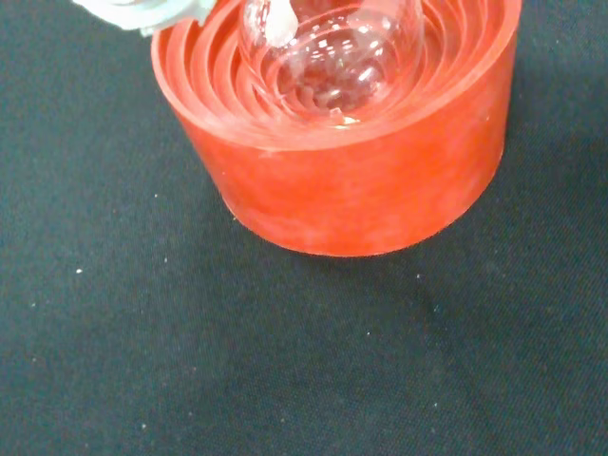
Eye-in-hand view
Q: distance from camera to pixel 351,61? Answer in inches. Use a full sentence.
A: Pixel 351,61 has a depth from the camera of 5.9 inches.
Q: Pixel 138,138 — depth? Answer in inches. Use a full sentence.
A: Looking through the camera, pixel 138,138 is about 8.2 inches away.
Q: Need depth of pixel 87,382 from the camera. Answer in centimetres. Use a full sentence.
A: From where the picture was taken, pixel 87,382 is about 16.1 centimetres away.
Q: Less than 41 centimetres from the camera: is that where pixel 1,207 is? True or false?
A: True.
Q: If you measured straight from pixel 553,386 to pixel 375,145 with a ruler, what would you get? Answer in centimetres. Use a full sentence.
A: distance from pixel 553,386 to pixel 375,145 is roughly 7.0 centimetres
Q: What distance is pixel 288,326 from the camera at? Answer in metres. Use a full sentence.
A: From where the picture was taken, pixel 288,326 is about 0.158 metres away.
